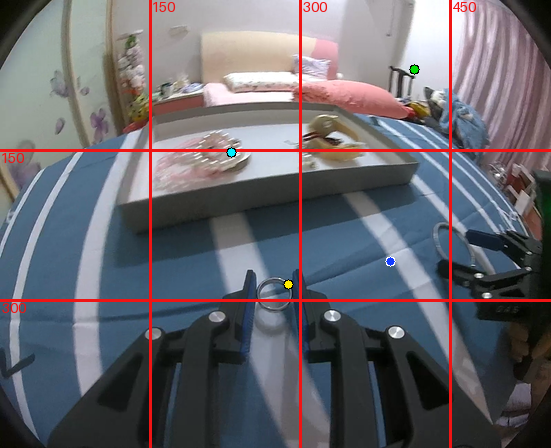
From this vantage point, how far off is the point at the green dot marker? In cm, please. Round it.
177 cm
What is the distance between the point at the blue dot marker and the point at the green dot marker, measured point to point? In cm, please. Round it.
320 cm
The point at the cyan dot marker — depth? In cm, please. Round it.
21 cm
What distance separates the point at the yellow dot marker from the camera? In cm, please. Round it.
13 cm
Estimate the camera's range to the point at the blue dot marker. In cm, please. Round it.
16 cm
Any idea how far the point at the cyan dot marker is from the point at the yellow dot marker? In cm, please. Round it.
15 cm
